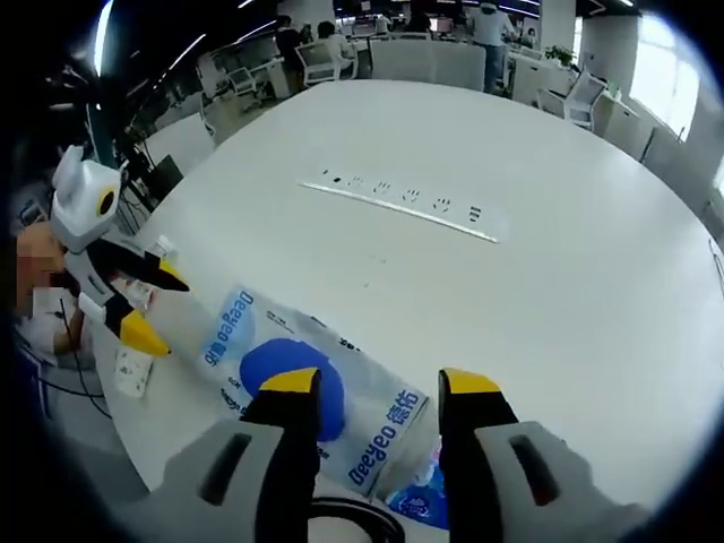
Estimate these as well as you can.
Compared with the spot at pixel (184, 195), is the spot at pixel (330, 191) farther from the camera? No.
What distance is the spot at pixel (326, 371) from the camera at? 18.3 cm.
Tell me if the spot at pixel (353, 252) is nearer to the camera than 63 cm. Yes.
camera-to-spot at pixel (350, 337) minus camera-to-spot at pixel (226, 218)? -12.2 cm.
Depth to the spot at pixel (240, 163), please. 43.7 cm.
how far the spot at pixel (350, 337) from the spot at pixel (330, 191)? 20.9 cm.
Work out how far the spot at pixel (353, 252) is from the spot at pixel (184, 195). 48.0 cm.
